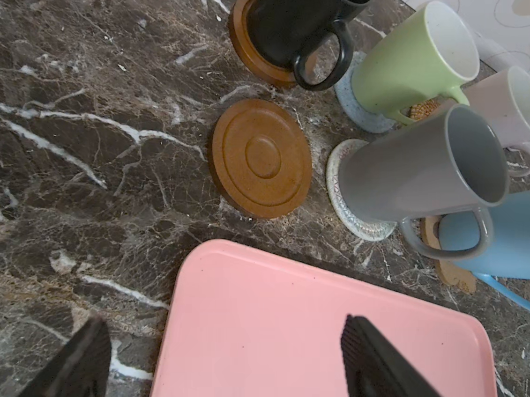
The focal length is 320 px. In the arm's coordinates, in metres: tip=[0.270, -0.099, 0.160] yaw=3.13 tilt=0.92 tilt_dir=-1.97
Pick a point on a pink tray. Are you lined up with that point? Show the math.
Pink tray: pixel (250, 376)
Going straight down, the gripper lands at: (130, 306)
Error right in the picture ≈ 0.095 m
Error up in the picture ≈ -0.049 m
Picture right, in the arm's axes = (cos(yaw), sin(yaw)) = (cos(3.13), sin(3.13)) = (-1.000, 0.012)
Picture up, in the arm's axes = (-sin(yaw), cos(yaw)) = (-0.012, -1.000)
Move = error right * picture right + error up * picture up = 0.095 * (-1.000, 0.012) + (-0.049) * (-0.012, -1.000) = (-0.094, 0.050) m
New position = tip + move = (0.270, -0.099) + (-0.094, 0.050) = (0.176, -0.049) m
Length of the move = sqrt((-0.094)^2 + 0.050^2) = 0.106 m
Lined up (within 0.02 m)? 0.106 >= 0.02, so no
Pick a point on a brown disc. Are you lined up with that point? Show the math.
Brown disc: pixel (259, 143)
Going straight down, the gripper lands at: (130, 306)
Error right in the picture ≈ 0.104 m
Error up in the picture ≈ 0.130 m
Picture right, in the arm's axes = (cos(yaw), sin(yaw)) = (cos(3.13), sin(3.13)) = (-1.000, 0.012)
Picture up, in the arm's axes = (-sin(yaw), cos(yaw)) = (-0.012, -1.000)
Move = error right * picture right + error up * picture up = 0.104 * (-1.000, 0.012) + 0.130 * (-0.012, -1.000) = (-0.106, -0.129) m
New position = tip + move = (0.270, -0.099) + (-0.106, -0.129) = (0.164, -0.228) m
Length of the move = sqrt((-0.106)^2 + (-0.129)^2) = 0.167 m
Lined up (within 0.02 m)? 0.167 >= 0.02, so no
